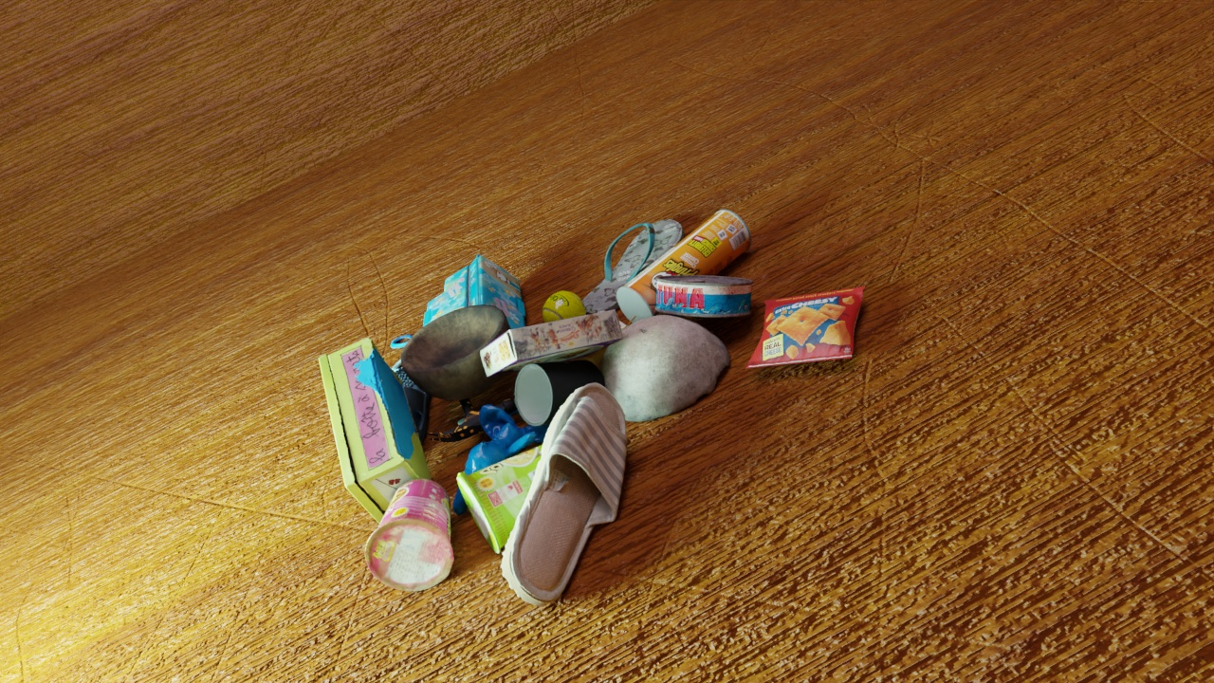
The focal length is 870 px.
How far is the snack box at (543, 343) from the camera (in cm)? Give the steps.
Edge pixels: (480, 356), (623, 326)
Actual size parallel to the image plane ≈ 18.9 cm
Size in pixels = √((623 - 480)² + (356 - 326)²) = 146 px
Depth = focal length × actual size / size in pixels = 870 × 18.9 / 146 = 112.6 cm
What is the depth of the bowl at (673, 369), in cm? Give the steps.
Edge pixels: (601, 365), (729, 365)
Actual size parallel to the image plane ≈ 16.5 cm
Size in pixels = 729 - 601 = 128 px
Depth = focal length × actual size / size in pixels = 870 × 16.5 / 128 = 112.1 cm
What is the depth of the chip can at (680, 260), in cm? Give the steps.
Edge pixels: (623, 315), (744, 221)
Actual size parallel to the image plane ≈ 22.6 cm
Size in pixels = √((744 - 623)² + (315 - 221)²) = 153 px
Depth = focal length × actual size / size in pixels = 870 × 22.6 / 153 = 128.5 cm
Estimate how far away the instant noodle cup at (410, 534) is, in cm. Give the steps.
Edge pixels: (411, 480), (410, 591)
Actual size parallel to the image plane ≈ 13.0 cm
Size in pixels = √((411 - 410)² + (591 - 480)²) = 111 px
Depth = focal length × actual size / size in pixels = 870 × 13.0 / 111 = 101.9 cm
